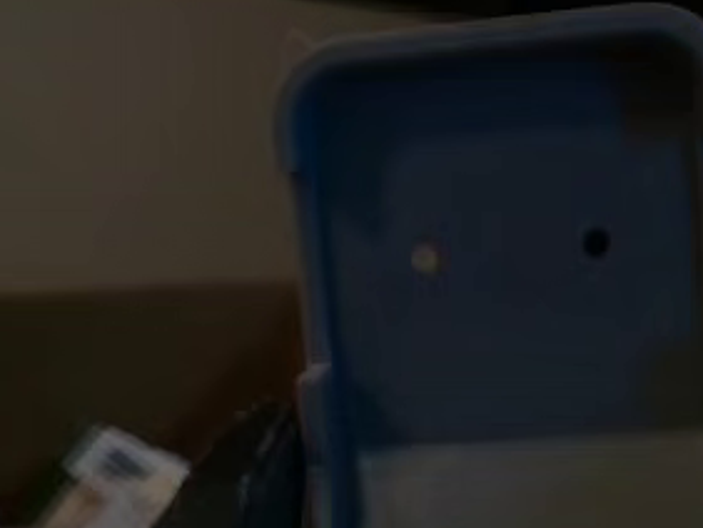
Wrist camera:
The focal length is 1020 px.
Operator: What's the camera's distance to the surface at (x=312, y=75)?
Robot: 10.9 centimeters
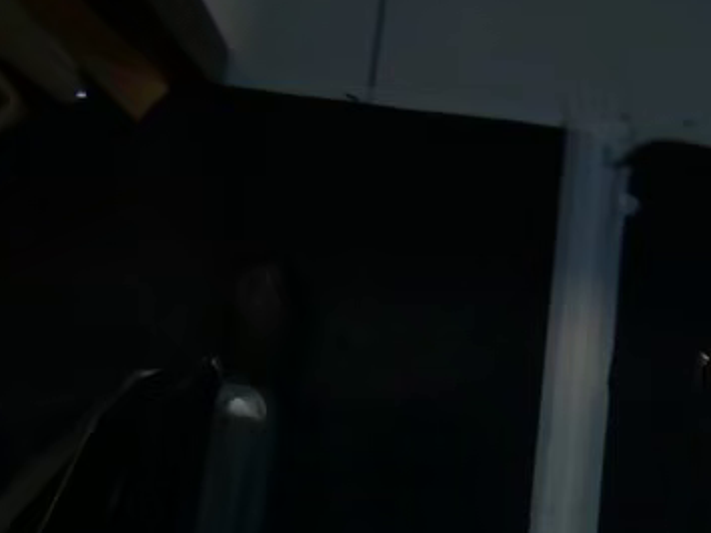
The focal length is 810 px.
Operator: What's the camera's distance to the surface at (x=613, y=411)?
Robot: 64.4 centimeters
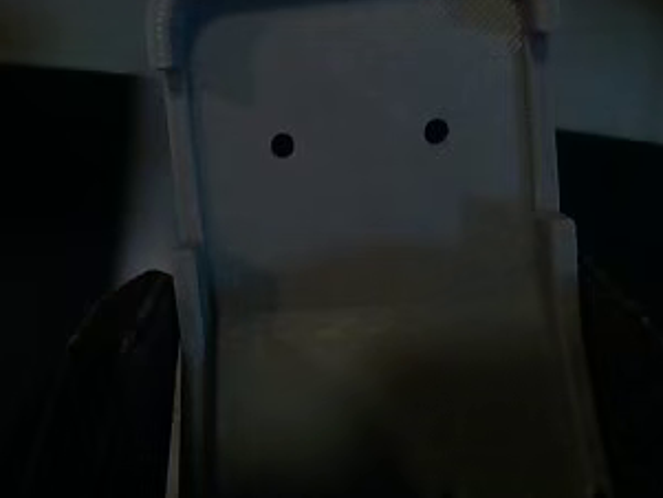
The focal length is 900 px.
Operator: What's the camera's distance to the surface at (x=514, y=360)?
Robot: 10.6 centimeters
